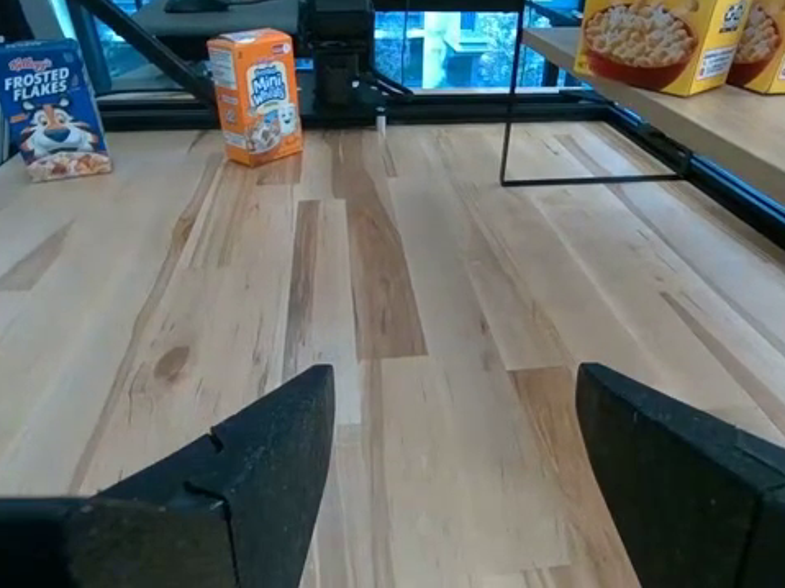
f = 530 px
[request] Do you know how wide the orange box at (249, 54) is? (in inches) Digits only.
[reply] 3.2
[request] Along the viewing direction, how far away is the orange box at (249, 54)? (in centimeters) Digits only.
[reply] 51.5
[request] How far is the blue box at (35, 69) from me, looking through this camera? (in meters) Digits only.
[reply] 0.480
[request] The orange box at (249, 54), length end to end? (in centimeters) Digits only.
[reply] 12.6
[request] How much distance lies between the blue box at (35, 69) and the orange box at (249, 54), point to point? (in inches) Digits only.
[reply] 7.5
